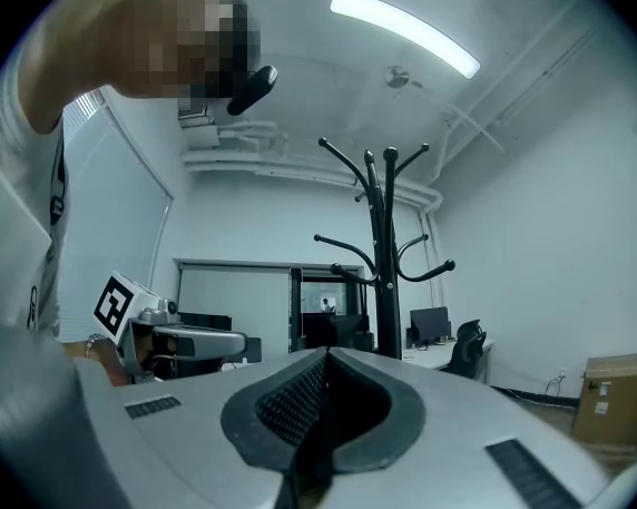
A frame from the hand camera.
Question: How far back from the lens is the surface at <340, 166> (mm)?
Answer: 2034 mm.

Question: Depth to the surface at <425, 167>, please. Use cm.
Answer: 249.6 cm.

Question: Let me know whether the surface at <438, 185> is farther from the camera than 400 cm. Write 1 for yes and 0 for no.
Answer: 0

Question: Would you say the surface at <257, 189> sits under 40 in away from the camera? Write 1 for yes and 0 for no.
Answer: 0

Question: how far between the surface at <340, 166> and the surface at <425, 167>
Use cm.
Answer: 174.4 cm.

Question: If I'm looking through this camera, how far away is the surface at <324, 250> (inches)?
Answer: 84.0 in.

